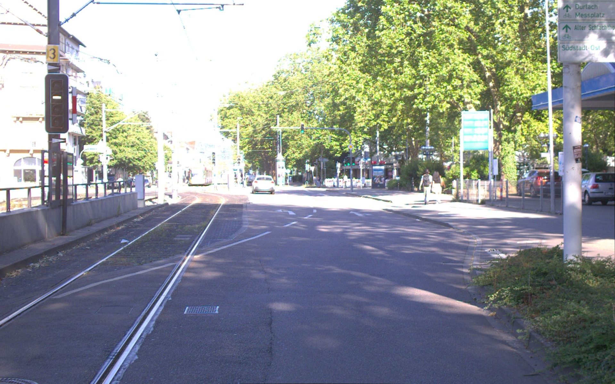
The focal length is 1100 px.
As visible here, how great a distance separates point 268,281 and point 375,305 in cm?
327

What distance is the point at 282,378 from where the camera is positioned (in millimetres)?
8449

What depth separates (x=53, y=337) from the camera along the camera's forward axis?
10469 millimetres

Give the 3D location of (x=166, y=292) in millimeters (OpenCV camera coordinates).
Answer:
(-1827, 1366, 14376)

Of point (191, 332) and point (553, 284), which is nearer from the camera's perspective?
point (191, 332)

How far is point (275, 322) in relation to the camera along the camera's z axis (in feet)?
37.9

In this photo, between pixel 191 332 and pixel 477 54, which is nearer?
pixel 191 332

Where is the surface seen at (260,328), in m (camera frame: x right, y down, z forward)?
(-0.46, 1.43, 11.23)

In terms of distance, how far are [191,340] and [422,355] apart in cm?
220

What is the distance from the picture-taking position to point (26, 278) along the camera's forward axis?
53.5 feet

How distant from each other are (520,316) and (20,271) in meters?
8.35

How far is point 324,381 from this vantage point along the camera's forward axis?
825 cm

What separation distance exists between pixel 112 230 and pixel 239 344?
58.5ft

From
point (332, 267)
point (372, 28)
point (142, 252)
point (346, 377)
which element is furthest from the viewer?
point (372, 28)

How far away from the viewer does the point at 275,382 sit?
826 centimetres

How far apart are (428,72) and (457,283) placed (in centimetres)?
4965

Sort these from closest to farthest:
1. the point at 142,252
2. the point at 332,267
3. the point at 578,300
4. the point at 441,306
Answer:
1. the point at 578,300
2. the point at 441,306
3. the point at 332,267
4. the point at 142,252

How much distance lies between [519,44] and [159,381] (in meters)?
59.7

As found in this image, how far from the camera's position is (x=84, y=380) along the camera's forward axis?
836cm

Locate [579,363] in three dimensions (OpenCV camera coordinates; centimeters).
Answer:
(201, 128, 805)

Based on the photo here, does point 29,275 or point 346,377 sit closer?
point 346,377

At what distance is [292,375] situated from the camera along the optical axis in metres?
8.59

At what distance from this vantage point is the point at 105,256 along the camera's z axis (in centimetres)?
2062
